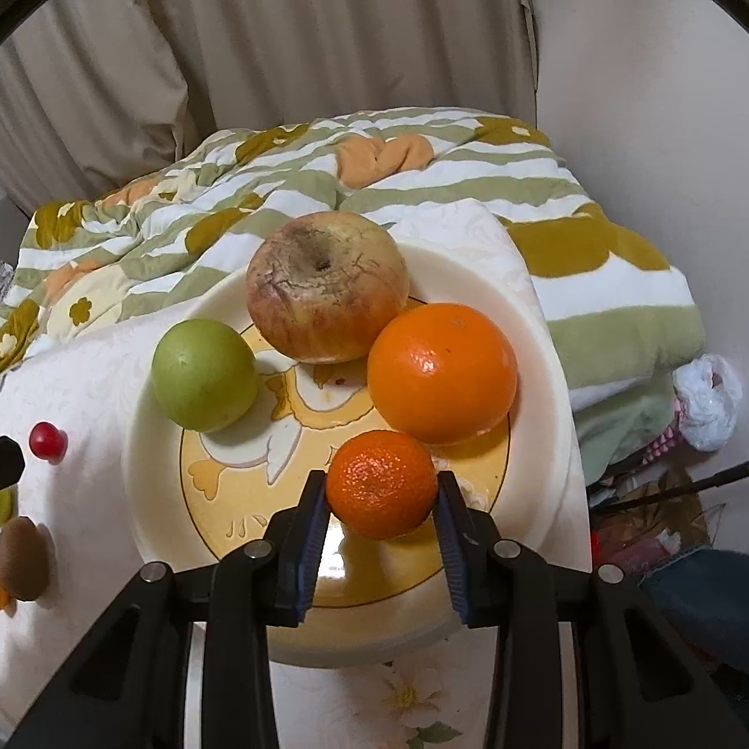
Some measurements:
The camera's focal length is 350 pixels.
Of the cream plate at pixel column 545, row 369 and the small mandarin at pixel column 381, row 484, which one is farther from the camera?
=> The cream plate.
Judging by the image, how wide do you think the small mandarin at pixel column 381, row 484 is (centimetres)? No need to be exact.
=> 3 cm.
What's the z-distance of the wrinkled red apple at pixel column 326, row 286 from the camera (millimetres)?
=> 129 mm.
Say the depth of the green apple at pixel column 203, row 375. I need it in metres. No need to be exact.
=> 0.13 m.
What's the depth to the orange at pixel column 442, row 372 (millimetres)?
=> 120 mm.
